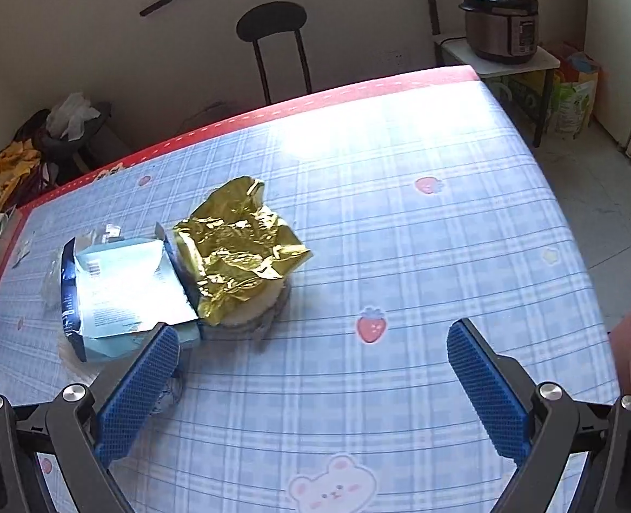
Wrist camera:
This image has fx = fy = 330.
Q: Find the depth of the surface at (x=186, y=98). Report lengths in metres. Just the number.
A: 1.186
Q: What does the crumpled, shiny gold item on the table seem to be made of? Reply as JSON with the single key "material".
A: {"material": "foil"}
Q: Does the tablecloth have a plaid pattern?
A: Yes, the tablecloth has a plaid pattern.
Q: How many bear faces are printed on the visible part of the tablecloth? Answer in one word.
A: One
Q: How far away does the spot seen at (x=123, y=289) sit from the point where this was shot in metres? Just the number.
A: 0.295
